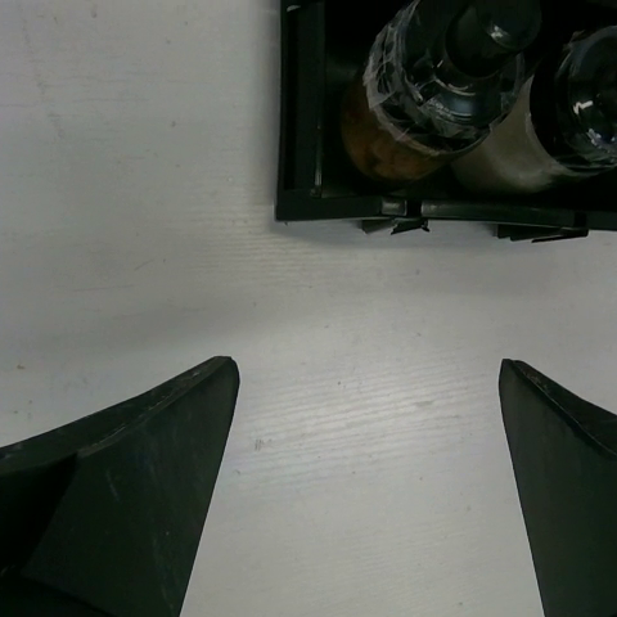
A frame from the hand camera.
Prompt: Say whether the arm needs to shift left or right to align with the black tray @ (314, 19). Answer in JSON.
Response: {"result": "left"}

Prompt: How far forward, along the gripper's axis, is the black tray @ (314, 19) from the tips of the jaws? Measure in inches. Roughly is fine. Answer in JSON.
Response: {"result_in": 7}

